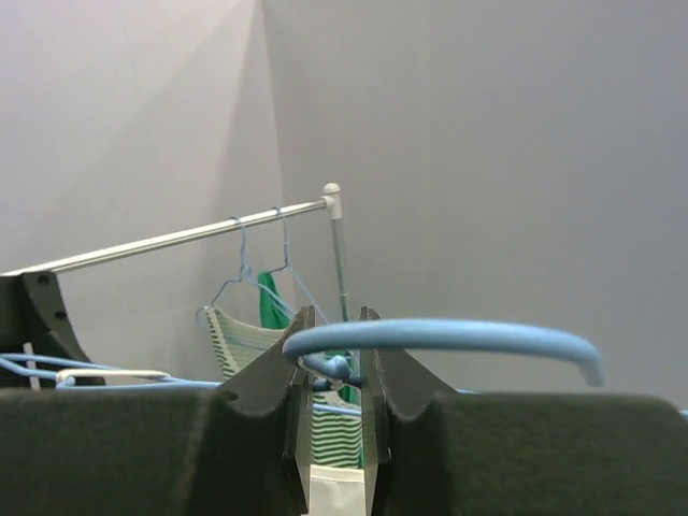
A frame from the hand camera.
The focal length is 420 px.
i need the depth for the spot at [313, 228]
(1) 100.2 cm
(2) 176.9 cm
1
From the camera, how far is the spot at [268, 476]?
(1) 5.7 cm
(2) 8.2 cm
1
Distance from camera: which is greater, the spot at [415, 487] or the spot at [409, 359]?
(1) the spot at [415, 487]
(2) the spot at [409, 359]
2
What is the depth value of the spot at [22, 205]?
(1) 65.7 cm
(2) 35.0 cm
1
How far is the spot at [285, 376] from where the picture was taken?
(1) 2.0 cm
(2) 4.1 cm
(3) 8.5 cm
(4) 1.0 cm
3
